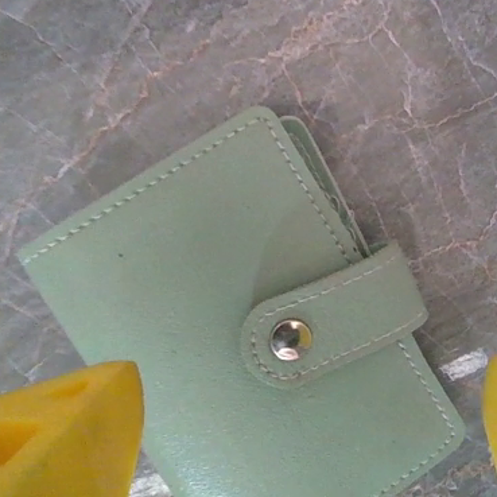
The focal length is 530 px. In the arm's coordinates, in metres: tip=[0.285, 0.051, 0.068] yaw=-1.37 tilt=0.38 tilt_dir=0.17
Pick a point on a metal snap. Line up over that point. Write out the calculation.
Metal snap: pixel (290, 338)
Going straight down, the gripper lands at: (308, 320)
Error right in the picture ≈ -0.005 m
Error up in the picture ≈ -0.004 m
Picture right, in the arm's axes = (cos(yaw), sin(yaw)) = (cos(-1.37), sin(-1.37)) = (0.199, -0.980)
Picture up, in the arm's axes = (-sin(yaw), cos(yaw)) = (0.980, 0.199)
Move = error right × picture right + error up × picture up = -0.005 × (0.199, -0.980) + (-0.004) × (0.980, 0.199) = (-0.005, 0.004) m
New position = tip + move = (0.285, 0.051) + (-0.005, 0.004) = (0.280, 0.055) m
Distance to move = √((-0.005)² + 0.004²) = 0.006 m
Lined up to begin with (within 0.02 m)? 0.006 < 0.02, so yes
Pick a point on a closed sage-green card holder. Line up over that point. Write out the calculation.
Closed sage-green card holder: pixel (222, 310)
Going straight down, the gripper lands at: (308, 320)
Error right in the picture ≈ -0.021 m
Error up in the picture ≈ 0.001 m
Picture right, in the arm's axes = (cos(yaw), sin(yaw)) = (cos(-1.37), sin(-1.37)) = (0.199, -0.980)
Picture up, in the arm's axes = (-sin(yaw), cos(yaw)) = (0.980, 0.199)
Move = error right × picture right + error up × picture up = -0.021 × (0.199, -0.980) + 0.001 × (0.980, 0.199) = (-0.003, 0.021) m
New position = tip + move = (0.285, 0.051) + (-0.003, 0.021) = (0.282, 0.072) m
Distance to move = √((-0.003)² + 0.021²) = 0.021 m
Lined up to begin with (within 0.02 m)? 0.021 ≥ 0.02, so no
